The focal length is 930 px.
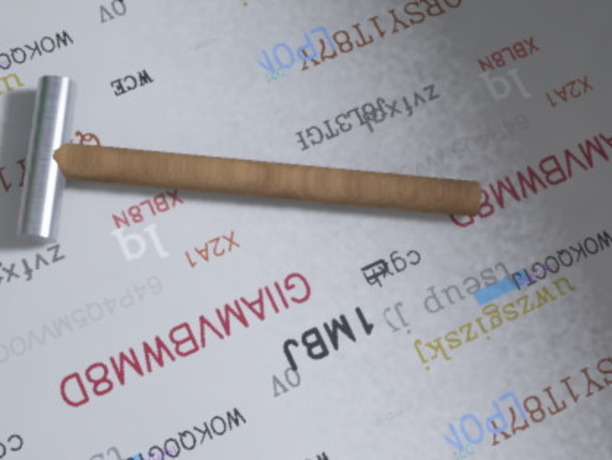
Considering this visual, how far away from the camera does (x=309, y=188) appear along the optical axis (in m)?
0.62

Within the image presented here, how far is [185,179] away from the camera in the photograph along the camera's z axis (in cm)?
61.3

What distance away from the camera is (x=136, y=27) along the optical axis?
0.66m

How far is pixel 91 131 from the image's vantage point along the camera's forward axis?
63.5 cm

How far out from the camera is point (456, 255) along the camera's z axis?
651mm

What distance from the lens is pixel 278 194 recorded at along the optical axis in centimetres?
62.3

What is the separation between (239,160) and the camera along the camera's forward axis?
62.3 centimetres
